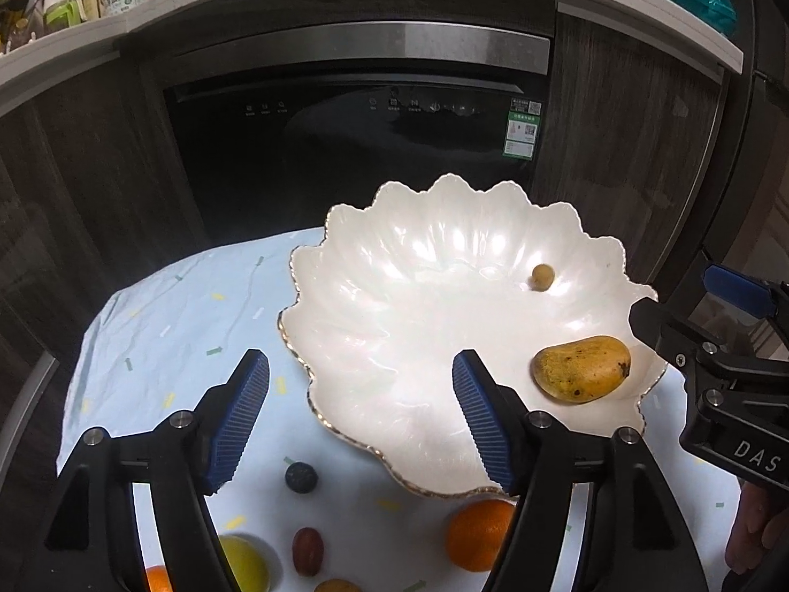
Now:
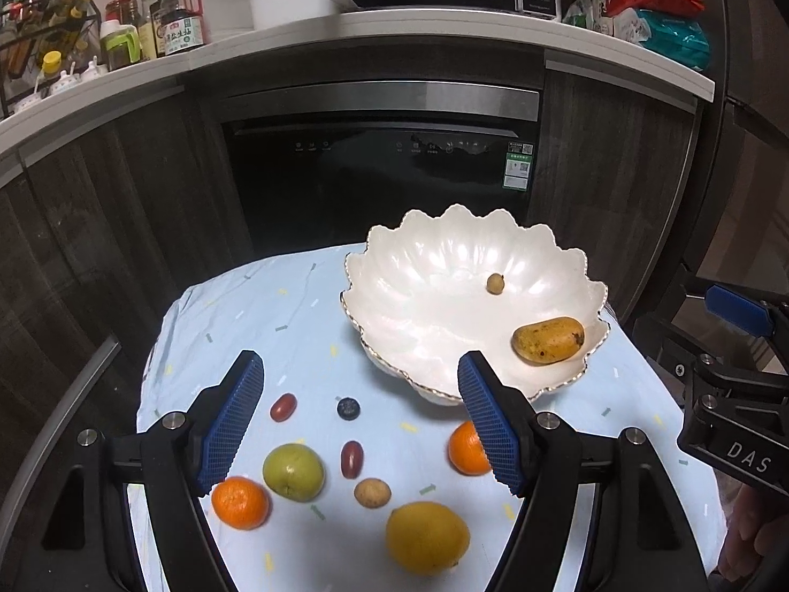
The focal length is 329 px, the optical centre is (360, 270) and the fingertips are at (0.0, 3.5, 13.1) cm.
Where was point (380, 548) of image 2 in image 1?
out of view
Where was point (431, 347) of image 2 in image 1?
[417, 383]
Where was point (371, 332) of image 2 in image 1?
[326, 366]
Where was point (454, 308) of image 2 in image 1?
[449, 316]
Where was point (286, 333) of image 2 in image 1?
[220, 358]
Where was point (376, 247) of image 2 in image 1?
[338, 235]
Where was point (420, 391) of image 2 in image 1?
[393, 474]
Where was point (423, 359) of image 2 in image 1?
[404, 408]
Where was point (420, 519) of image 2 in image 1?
out of view
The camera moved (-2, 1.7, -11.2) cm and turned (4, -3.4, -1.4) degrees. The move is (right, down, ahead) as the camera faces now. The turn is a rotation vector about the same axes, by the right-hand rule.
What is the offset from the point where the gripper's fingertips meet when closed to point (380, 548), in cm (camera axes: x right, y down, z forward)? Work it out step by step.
Match in image 1: out of view, so can't triangulate
Depth by eye ≈ 18.2 cm
Right of the camera ≈ 1.5 cm
Down from the camera ≈ 20.9 cm
Offset = (right, down, depth) - fingertips = (1.5, 20.9, 18.2) - (0.0, 3.5, 13.1) = (1.5, 17.4, 5.1) cm
Would the fingertips close on that exact spot? no
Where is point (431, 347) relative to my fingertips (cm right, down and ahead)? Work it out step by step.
Match in image 1: (417, 383)
Lens distortion: small
With the camera's turn undone = (417, 383) rotated by (-4, 3.4, 1.4) degrees = (436, 413)
Shift in y = 413 - 347 = 66 px
Pixels from centre = 413 - 270 = 143 px
Depth = (focal length * move down - pixels from centre * move ahead) / shift = (329 * 1.7 - 143 * (-11.2)) / 66 = (559.3 - (-1601.6)) / 66 = 2160.9 / 66 = 32.7 cm
Right of the camera ≈ 7.3 cm
Down from the camera ≈ 7.9 cm
Offset = (right, down, depth) - fingertips = (7.3, 7.9, 32.7) - (0.0, 3.5, 13.1) = (7.3, 4.4, 19.6) cm
Would the fingertips close on that exact spot? no
